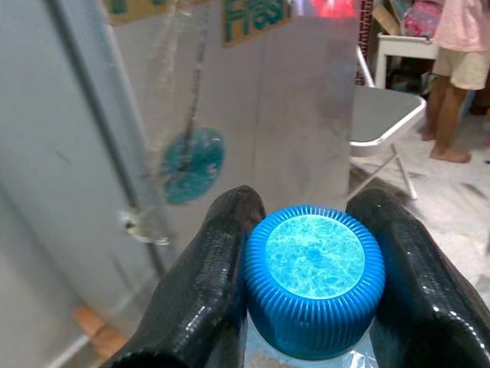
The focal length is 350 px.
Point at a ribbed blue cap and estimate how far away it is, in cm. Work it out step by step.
Location: (315, 272)
Opposite edges: (314, 206), (314, 359)
Size in the image = 359 - 206 = 153 px
True size: about 3.1 cm
Distance = focal length * true size / size in the image = 350 * 3.1 / 153 = 7.1 cm
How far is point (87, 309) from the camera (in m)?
0.83
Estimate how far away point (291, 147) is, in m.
0.47
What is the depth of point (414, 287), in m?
0.06
